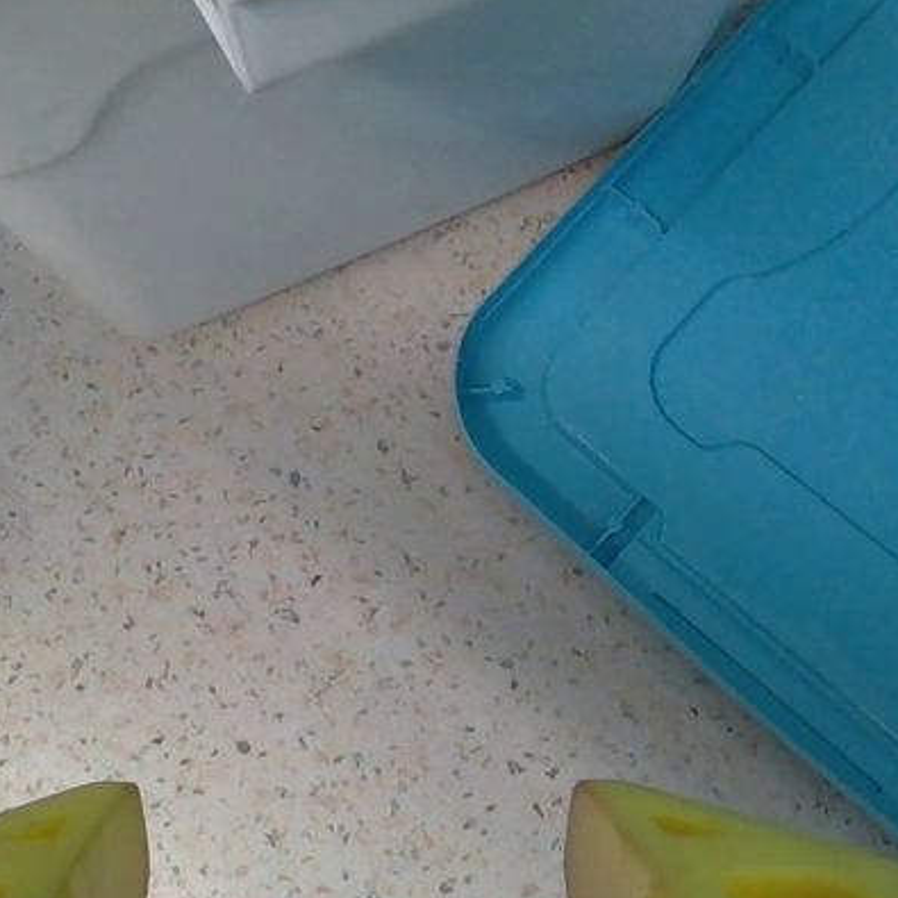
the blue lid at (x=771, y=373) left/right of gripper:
Right
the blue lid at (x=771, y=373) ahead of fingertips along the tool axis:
0.168 metres
